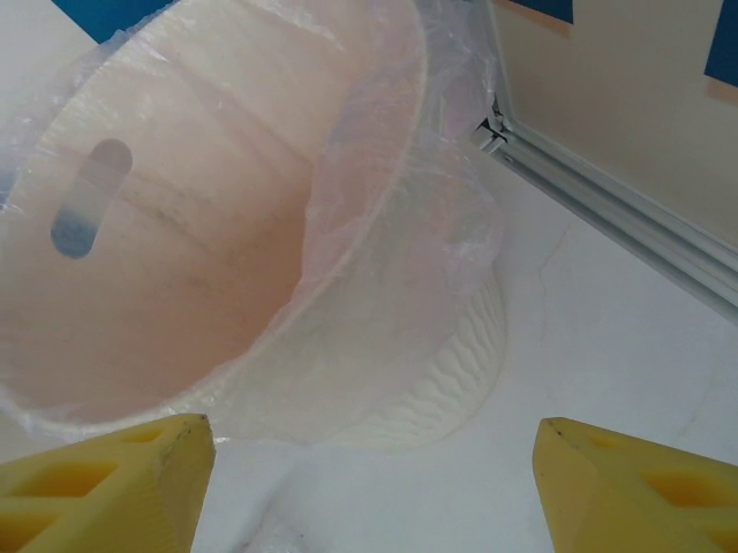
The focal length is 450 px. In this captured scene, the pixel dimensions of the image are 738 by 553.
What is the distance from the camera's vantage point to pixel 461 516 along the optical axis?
1.195 feet

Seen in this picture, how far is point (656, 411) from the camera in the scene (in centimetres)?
34.0

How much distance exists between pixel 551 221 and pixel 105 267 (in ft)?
1.264

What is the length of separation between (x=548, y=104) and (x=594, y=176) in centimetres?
8.9

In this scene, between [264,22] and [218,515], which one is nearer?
[264,22]

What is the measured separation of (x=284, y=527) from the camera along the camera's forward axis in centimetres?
42.2

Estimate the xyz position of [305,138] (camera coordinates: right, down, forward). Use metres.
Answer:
(-0.050, -0.110, 0.363)

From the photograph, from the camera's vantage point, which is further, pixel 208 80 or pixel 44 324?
pixel 208 80

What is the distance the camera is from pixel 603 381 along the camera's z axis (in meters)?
0.363

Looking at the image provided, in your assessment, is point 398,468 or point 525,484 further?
point 398,468

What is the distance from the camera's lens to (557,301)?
0.405 meters

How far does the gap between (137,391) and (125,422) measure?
0.112 m

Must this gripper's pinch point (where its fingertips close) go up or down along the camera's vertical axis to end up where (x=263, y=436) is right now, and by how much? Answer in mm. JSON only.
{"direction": "down", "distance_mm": 26}

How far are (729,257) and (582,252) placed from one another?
113 millimetres

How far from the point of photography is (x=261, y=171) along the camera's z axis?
1.250ft

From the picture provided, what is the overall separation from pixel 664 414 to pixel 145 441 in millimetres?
375

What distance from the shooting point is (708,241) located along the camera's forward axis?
391 millimetres

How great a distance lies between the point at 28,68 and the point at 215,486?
404 millimetres

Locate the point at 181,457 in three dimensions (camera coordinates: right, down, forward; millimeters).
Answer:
(-33, 33, 81)

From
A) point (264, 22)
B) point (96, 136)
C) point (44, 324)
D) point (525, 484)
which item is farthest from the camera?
point (525, 484)

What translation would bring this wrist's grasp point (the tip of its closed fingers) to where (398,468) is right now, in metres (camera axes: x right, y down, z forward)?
(0.027, 0.137, 0.307)

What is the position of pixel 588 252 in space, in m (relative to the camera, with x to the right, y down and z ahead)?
(0.202, -0.022, 0.411)

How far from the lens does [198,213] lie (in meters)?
0.371

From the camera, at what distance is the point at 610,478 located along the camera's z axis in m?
0.067

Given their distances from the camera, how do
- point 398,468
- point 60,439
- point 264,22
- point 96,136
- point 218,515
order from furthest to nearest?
1. point 218,515
2. point 398,468
3. point 96,136
4. point 264,22
5. point 60,439

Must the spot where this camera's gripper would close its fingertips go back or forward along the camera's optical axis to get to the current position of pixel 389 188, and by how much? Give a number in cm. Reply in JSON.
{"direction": "forward", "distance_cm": 4.6}

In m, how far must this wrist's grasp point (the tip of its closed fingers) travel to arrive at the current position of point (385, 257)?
0.071
